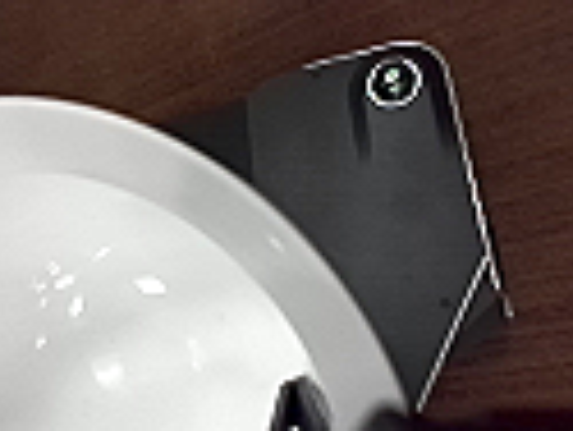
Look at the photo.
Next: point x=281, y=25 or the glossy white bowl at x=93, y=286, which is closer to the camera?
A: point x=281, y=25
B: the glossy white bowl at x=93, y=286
B

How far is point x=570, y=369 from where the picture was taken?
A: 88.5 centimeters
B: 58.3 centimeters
B

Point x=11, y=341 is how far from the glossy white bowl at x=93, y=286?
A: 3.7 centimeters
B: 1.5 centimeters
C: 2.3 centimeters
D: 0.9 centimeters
A

